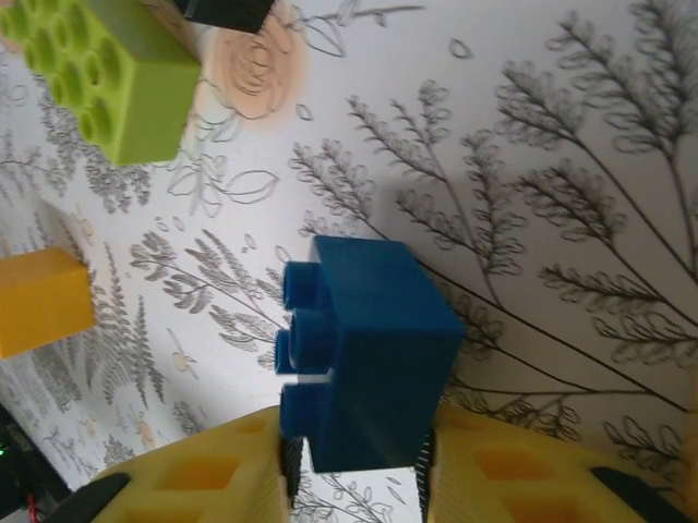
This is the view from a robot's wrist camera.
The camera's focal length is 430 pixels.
small blue brick pixel: (365, 353)
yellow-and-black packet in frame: No
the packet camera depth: No packet visible
